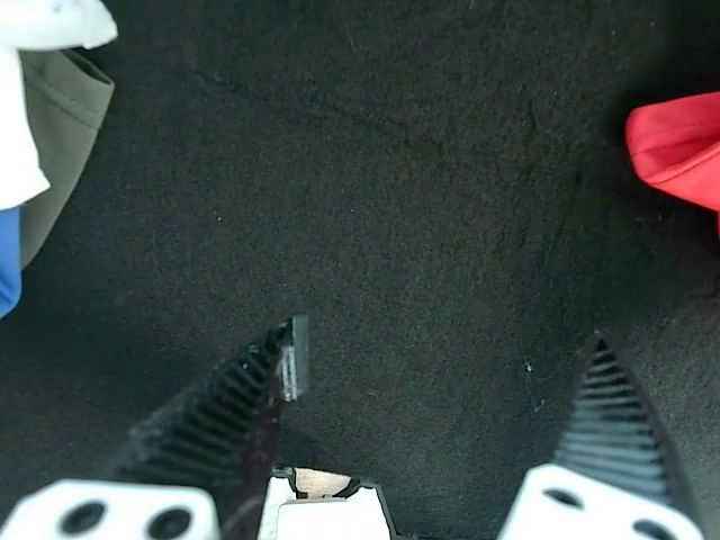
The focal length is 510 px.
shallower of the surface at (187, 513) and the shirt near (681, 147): surface at (187, 513)
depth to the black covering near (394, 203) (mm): 225
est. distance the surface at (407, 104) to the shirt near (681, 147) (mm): 114
